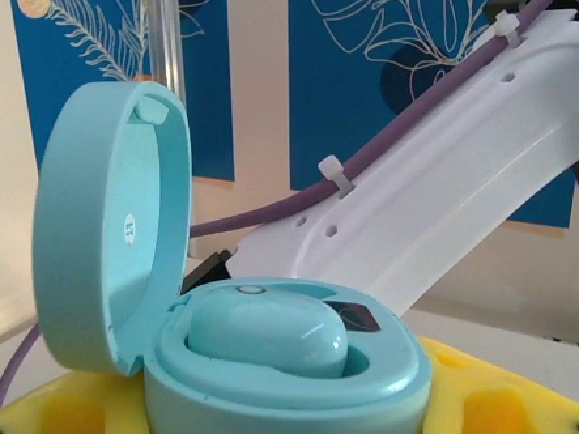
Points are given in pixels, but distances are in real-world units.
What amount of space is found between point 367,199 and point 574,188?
0.583m

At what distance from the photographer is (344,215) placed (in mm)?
198

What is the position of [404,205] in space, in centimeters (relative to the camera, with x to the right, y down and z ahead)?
(4.3, -0.4, 19.4)

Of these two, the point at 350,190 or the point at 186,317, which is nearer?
the point at 186,317

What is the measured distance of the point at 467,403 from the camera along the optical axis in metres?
0.070

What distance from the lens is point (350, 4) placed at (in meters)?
0.725

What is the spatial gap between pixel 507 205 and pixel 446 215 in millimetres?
28

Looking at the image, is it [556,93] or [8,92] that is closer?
[556,93]

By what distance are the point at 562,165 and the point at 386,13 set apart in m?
0.566

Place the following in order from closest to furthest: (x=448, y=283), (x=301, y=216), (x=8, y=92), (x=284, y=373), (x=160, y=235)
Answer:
(x=284, y=373), (x=160, y=235), (x=301, y=216), (x=8, y=92), (x=448, y=283)

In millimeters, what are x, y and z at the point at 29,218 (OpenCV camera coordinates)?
(-364, 3, 711)

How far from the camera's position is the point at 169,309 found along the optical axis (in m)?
0.086

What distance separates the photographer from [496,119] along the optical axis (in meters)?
0.195

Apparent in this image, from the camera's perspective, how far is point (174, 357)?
64 mm

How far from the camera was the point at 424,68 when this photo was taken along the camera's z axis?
0.708 m

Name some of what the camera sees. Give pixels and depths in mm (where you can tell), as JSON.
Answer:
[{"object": "lid", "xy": [111, 234]}, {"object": "light blue charging case", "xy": [286, 396], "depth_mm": 56}]

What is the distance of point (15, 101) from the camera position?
66.1 cm

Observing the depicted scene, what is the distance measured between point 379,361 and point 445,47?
697mm
